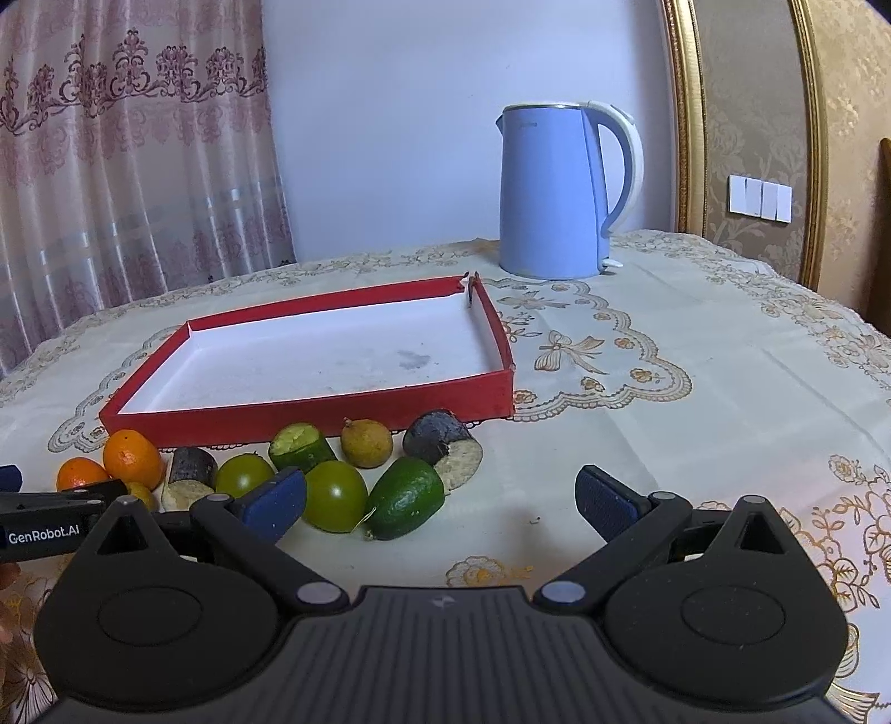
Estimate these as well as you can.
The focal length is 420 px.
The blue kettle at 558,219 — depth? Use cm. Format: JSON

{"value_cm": 47.4}

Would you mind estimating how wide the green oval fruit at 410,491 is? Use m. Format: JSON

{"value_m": 0.028}

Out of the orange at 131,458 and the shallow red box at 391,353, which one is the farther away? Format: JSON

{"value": "shallow red box"}

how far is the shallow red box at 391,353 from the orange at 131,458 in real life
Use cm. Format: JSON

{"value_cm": 22.2}

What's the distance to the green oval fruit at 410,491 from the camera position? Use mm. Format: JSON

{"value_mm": 181}

